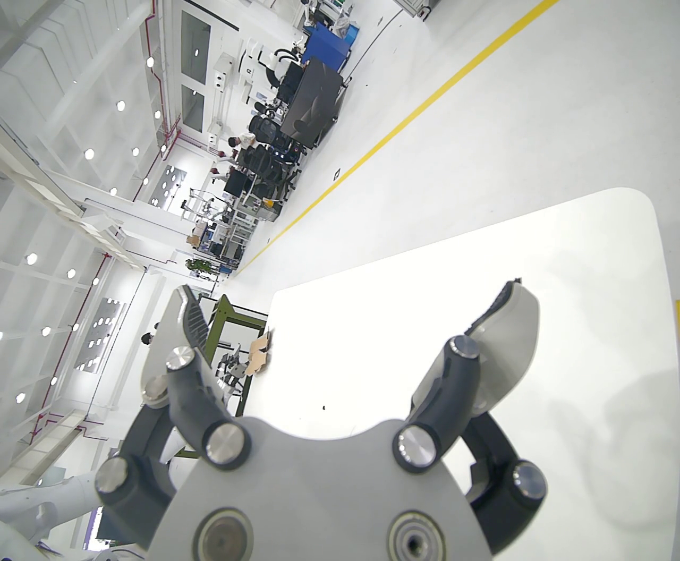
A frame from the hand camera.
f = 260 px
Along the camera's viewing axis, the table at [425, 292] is 35.6 centimeters out.
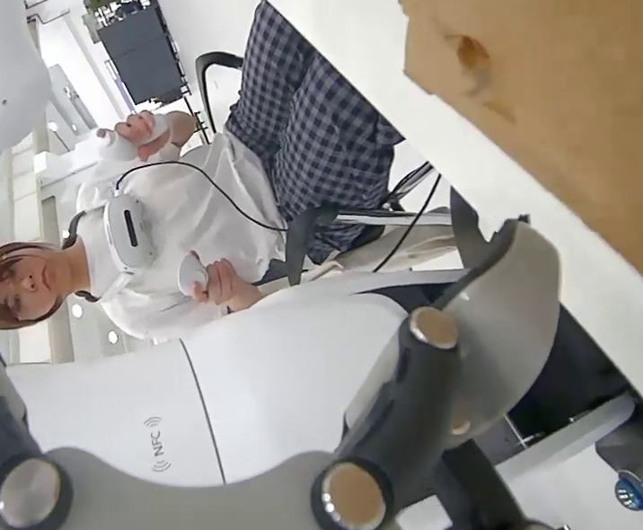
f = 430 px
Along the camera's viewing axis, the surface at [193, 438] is 31.7 centimeters out.
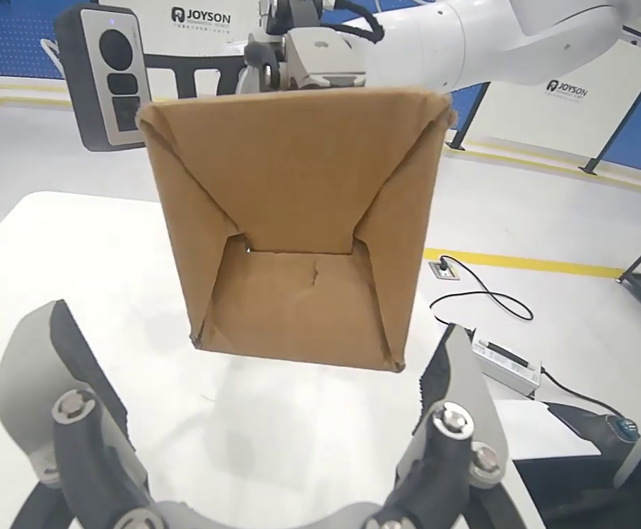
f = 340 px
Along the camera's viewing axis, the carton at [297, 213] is 10.5 centimeters out.
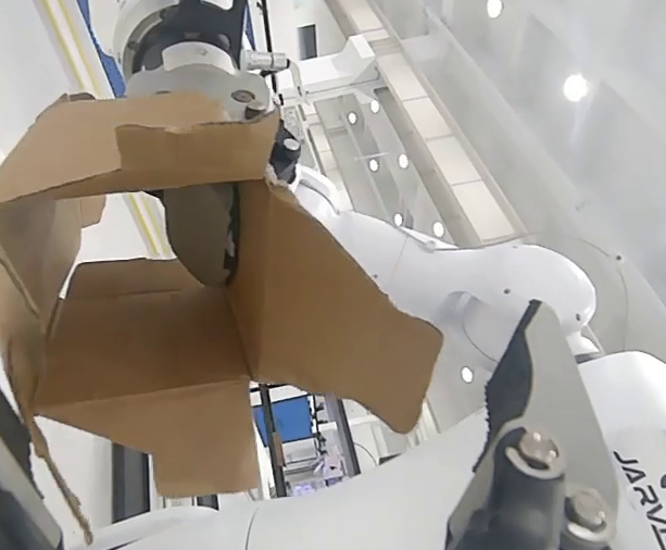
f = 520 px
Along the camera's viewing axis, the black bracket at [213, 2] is 27.5 centimeters out.
